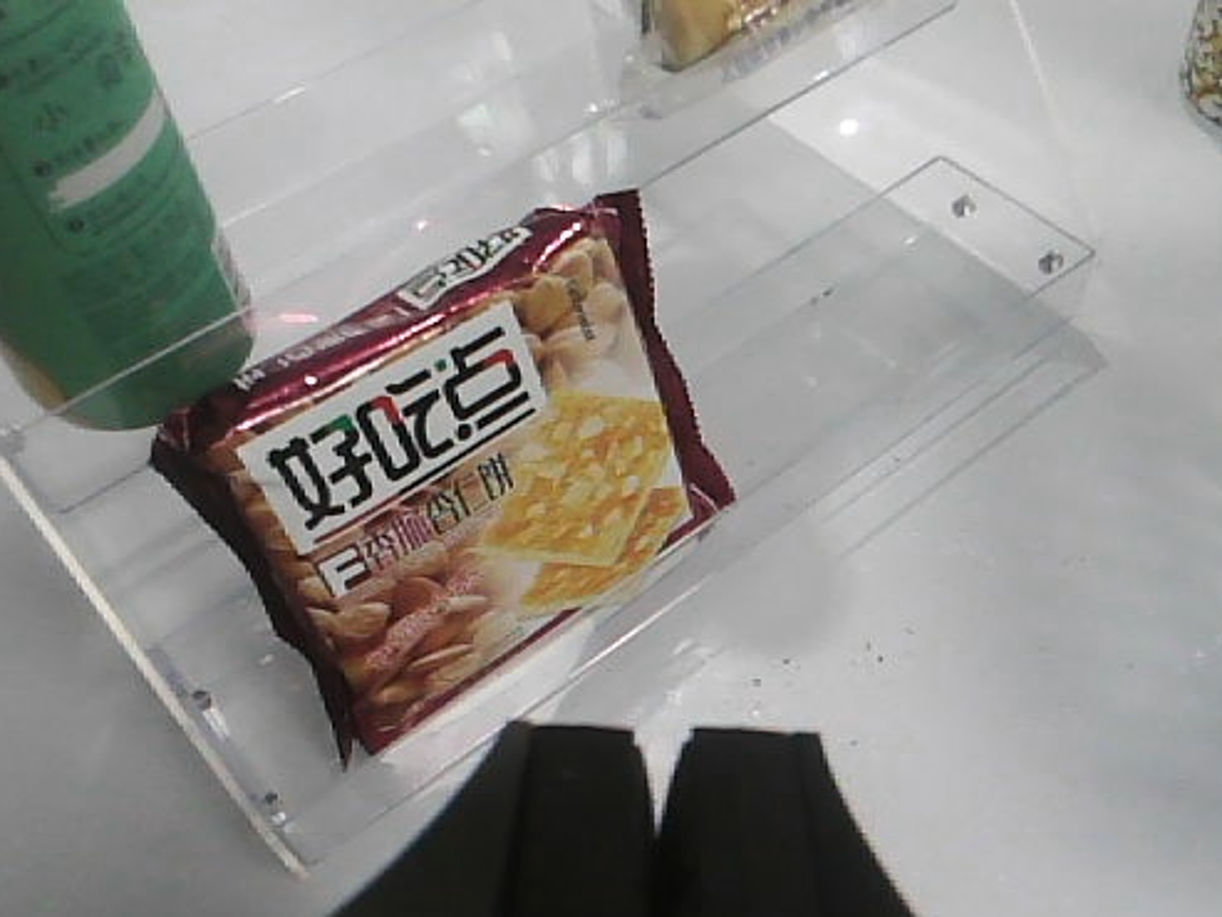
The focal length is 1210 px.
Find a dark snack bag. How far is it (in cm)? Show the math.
Position in the image: (459, 469)
Edges: (262, 592), (663, 341)
Apparent size = √((663 - 262)² + (592 - 341)²) = 473 px
Actual size ≈ 13.4 cm
Depth = focal length · actual size / apparent size = 1210 · 13.4 / 473 = 34.3 cm
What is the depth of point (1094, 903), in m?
0.345
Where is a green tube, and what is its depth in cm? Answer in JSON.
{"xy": [26, 147], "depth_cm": 26.1}
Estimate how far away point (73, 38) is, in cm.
25.5
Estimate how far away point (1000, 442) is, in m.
0.443
